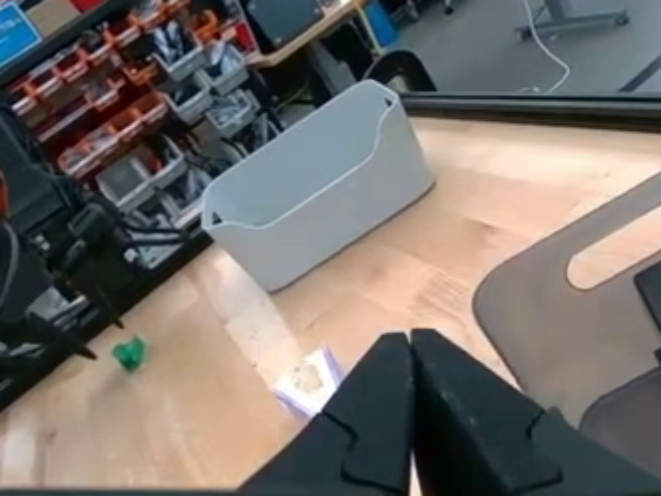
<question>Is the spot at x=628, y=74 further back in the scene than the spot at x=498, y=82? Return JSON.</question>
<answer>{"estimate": false}</answer>
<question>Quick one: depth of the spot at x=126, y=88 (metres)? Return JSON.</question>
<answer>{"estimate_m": 2.27}</answer>
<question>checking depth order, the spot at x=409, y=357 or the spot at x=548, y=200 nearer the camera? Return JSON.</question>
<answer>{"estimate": "spot at x=409, y=357"}</answer>
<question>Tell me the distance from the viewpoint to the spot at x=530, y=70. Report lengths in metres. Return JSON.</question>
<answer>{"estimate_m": 2.95}</answer>
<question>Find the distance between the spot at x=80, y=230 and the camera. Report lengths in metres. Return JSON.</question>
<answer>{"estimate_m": 0.66}</answer>
